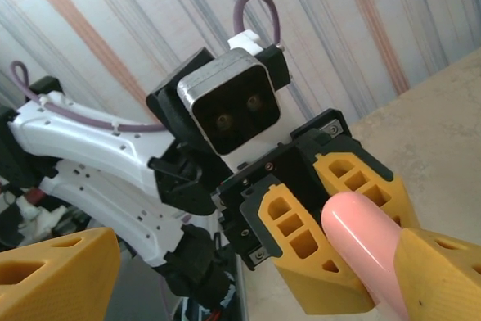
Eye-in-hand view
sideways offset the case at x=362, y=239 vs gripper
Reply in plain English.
Seen from the wrist camera, the case at x=362, y=239 is offset from the fingertips by 0.038 m to the right.
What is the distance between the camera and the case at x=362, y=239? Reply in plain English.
From the viewpoint of this photo, the case at x=362, y=239 is 0.114 m away.
